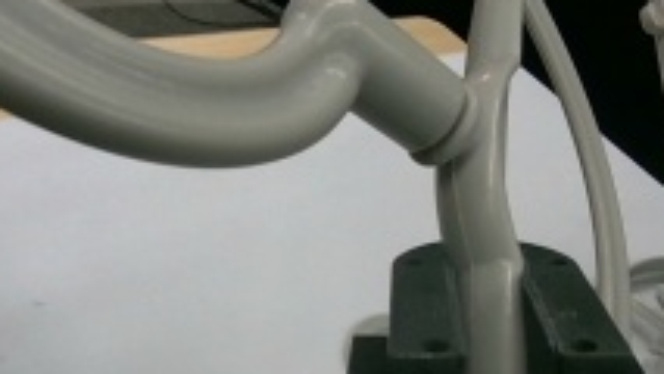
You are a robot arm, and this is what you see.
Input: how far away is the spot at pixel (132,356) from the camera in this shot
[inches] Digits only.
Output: 13.5
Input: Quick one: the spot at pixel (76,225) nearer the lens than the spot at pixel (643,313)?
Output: yes
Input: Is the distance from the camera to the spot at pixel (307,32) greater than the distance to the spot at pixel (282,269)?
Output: no
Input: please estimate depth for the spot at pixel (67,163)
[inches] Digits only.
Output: 17.0
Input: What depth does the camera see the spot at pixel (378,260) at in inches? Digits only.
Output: 17.4
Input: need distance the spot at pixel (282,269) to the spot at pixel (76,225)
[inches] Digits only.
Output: 4.6
